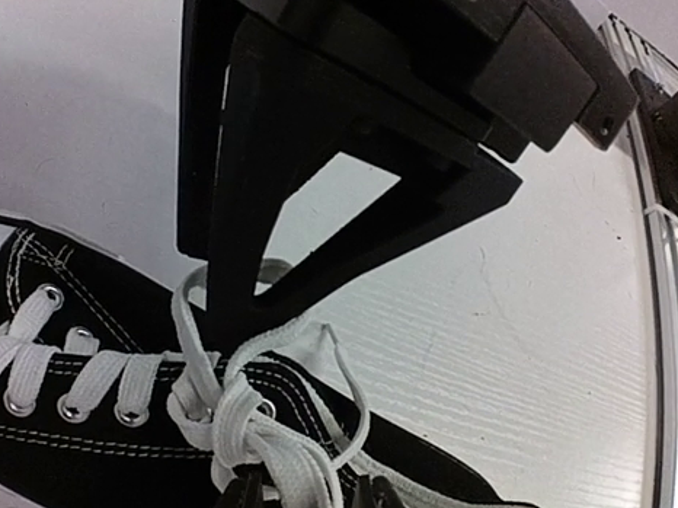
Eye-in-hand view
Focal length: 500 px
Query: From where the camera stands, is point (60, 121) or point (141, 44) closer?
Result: Point (60, 121)
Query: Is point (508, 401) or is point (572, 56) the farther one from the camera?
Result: Point (508, 401)
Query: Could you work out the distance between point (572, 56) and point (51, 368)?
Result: 13.8 cm
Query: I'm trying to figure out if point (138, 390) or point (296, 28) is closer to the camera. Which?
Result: Point (296, 28)
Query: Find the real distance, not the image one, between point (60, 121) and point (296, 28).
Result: 18.6 cm
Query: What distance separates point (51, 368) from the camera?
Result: 11.4 cm
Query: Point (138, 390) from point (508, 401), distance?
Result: 16.9 cm
